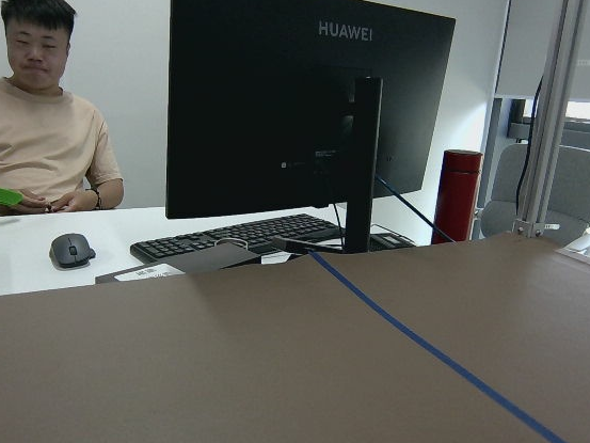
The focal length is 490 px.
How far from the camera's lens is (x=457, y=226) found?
2.787 feet

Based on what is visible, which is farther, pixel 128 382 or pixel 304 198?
pixel 304 198

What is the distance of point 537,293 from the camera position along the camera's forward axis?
23.23 inches

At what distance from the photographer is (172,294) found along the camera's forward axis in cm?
52.3

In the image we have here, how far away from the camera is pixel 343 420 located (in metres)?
0.34

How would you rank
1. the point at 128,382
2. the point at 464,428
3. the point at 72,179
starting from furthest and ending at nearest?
1. the point at 72,179
2. the point at 128,382
3. the point at 464,428

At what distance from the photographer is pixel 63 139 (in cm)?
153.2

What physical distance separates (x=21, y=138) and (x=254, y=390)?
1.39 m

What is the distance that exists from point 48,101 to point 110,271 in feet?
3.20

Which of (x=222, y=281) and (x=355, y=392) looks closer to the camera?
(x=355, y=392)

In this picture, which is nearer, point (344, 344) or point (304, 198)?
point (344, 344)

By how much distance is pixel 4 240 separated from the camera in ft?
3.07

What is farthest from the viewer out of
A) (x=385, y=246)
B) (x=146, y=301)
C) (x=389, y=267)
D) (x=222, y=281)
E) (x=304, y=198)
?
(x=385, y=246)

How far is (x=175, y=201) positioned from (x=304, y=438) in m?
0.42

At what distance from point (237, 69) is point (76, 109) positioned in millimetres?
1162

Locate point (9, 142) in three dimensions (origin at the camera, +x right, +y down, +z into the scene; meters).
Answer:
(-0.842, -0.233, 1.425)

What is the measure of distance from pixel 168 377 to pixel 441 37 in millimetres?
755

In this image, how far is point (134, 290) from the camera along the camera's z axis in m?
0.53

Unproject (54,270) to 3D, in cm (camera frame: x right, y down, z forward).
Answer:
(-40.4, 8.3, 81.5)

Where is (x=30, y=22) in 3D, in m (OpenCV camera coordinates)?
(-0.772, -0.579, 1.416)

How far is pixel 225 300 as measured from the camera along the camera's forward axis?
0.52 m

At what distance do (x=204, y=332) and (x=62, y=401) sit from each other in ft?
0.45

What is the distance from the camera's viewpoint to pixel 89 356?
0.40 m
